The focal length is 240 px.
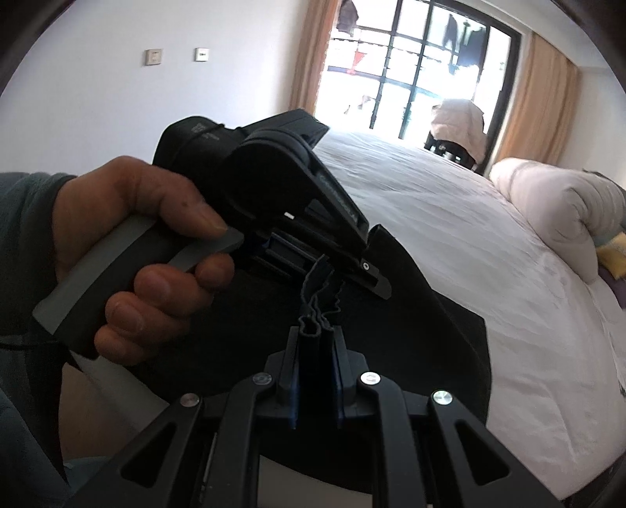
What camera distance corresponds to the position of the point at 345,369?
87mm

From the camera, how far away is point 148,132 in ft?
2.89

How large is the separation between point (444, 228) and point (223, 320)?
1.731 ft

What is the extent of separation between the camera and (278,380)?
0.08 metres

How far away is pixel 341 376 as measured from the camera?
0.08 meters

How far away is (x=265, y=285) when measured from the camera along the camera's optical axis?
26.0 cm

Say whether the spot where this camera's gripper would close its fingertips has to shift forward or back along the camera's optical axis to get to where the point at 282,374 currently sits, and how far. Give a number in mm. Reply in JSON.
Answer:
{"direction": "back", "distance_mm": 43}

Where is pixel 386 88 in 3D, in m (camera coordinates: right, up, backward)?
(1.094, 2.658, -2.622)

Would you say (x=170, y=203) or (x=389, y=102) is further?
(x=389, y=102)

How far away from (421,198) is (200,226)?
0.68 m

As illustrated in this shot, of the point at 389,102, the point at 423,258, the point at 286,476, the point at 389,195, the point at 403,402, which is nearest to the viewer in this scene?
the point at 403,402

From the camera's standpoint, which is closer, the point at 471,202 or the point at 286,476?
the point at 286,476

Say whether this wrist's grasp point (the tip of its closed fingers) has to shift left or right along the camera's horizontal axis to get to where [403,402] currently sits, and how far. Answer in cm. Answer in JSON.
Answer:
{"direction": "right", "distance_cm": 2.9}

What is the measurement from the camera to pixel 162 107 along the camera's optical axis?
0.88 meters

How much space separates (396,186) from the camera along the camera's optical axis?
0.65 metres

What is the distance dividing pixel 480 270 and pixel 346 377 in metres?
0.48

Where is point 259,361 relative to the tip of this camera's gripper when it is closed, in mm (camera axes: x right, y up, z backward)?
(-45, -40, -71)

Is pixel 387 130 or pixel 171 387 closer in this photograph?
pixel 171 387

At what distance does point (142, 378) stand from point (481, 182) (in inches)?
67.65

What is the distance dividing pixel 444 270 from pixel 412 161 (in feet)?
2.73

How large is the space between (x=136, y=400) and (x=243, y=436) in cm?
19.4

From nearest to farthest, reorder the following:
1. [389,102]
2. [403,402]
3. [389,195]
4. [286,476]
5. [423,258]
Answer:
[403,402]
[286,476]
[423,258]
[389,195]
[389,102]

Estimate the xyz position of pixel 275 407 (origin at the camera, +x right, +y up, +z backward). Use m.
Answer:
(-0.011, -0.044, -0.072)

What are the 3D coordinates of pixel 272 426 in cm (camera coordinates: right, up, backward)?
(-1.2, -4.9, -6.7)

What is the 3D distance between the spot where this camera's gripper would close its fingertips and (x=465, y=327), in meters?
0.26

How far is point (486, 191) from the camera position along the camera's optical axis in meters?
1.02

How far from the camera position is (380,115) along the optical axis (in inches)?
115.27
